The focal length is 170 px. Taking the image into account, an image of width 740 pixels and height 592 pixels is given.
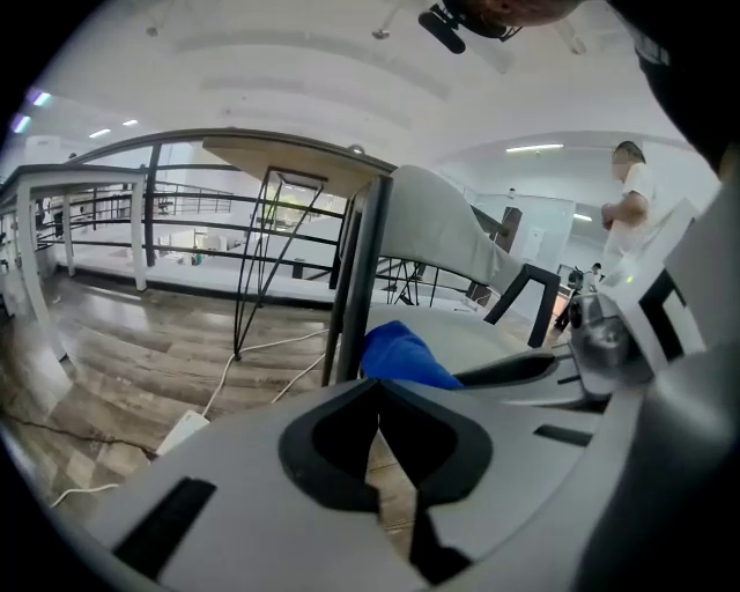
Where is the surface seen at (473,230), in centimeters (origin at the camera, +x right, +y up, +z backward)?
(31.4, 19.6, -47.5)

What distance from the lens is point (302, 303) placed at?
107.2 centimetres

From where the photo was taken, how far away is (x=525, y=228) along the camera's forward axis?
106.50 inches

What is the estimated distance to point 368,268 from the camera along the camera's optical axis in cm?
15.1

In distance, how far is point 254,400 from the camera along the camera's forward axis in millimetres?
467

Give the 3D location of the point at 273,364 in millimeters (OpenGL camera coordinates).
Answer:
(-399, -289, -631)

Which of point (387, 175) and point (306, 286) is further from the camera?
point (306, 286)

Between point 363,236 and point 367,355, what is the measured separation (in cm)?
11.1

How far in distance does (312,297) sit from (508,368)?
1.096 m

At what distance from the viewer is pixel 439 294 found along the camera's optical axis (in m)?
1.495

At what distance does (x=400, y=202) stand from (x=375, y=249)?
12.42 inches

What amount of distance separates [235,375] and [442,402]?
0.747 metres

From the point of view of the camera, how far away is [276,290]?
3.352 ft

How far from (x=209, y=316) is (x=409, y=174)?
1.105 meters

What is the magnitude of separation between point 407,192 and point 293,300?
91.7cm

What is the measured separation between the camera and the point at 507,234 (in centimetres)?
151.9

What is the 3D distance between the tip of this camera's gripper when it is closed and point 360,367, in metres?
0.064

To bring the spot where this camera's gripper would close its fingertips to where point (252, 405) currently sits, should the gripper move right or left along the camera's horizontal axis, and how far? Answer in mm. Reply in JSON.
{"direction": "left", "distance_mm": 395}

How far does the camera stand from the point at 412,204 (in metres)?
0.418

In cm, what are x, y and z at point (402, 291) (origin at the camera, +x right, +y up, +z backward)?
(19.9, 1.4, -108.1)

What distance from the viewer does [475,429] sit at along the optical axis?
0.047 meters

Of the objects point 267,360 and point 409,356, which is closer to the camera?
point 409,356

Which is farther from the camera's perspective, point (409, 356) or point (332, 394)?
point (409, 356)

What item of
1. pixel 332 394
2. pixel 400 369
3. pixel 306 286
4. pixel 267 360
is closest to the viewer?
pixel 332 394

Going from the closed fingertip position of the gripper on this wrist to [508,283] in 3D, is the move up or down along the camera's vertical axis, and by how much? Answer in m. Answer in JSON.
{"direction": "up", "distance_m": 0.083}

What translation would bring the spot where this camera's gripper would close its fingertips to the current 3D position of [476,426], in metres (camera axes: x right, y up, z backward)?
(0.030, 0.006, 0.062)

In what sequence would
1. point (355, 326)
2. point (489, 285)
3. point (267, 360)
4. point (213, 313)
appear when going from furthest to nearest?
point (213, 313), point (267, 360), point (489, 285), point (355, 326)
